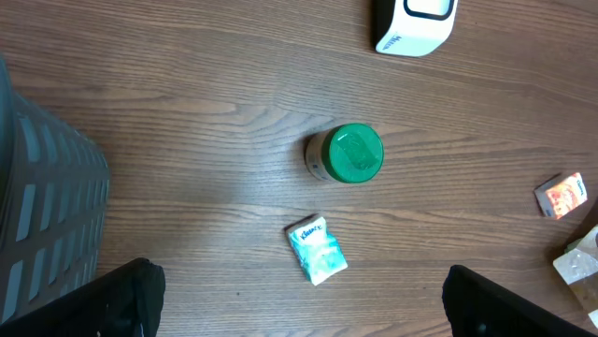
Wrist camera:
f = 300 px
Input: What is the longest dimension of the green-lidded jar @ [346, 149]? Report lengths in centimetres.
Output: About 9.3 centimetres.
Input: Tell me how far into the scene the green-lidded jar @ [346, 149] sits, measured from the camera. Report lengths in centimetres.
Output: About 32.1 centimetres from the camera.
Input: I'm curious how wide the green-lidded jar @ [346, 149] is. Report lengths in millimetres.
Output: Maybe 61 millimetres.
